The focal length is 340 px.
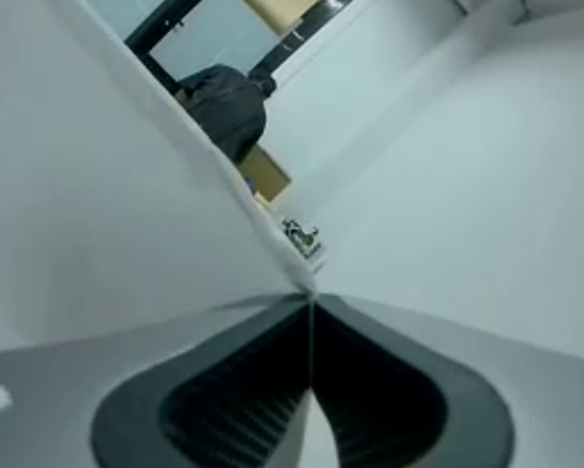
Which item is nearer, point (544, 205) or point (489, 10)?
point (544, 205)

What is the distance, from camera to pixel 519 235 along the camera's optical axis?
32.02 inches

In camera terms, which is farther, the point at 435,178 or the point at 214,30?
the point at 214,30

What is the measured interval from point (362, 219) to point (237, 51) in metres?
1.620

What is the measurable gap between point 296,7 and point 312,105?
31.85 inches

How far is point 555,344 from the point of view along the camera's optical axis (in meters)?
0.579

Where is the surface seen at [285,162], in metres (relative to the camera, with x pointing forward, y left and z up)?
(2.265, 0.049, 0.472)

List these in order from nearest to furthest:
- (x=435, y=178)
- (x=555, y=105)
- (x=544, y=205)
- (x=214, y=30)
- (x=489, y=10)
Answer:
(x=544, y=205) → (x=555, y=105) → (x=435, y=178) → (x=489, y=10) → (x=214, y=30)

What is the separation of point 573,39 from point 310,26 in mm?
1763

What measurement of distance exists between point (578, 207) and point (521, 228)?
158 mm

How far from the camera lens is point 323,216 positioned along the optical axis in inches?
75.94

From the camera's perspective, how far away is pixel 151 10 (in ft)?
6.916

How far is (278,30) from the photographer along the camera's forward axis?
2.200m

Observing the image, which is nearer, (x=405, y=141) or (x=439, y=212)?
(x=439, y=212)

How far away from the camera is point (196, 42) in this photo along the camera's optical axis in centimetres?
222.7

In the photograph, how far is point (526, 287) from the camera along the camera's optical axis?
709 mm

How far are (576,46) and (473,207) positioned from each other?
895 mm

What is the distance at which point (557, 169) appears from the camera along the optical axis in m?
0.812

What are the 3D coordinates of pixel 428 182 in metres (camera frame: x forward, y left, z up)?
(1.332, -0.555, 0.190)

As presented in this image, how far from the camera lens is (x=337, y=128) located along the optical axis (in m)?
2.156

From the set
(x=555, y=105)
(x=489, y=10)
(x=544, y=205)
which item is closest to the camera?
(x=544, y=205)

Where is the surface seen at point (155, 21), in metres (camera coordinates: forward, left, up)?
(2.139, 1.065, 1.517)

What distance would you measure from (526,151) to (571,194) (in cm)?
29.7
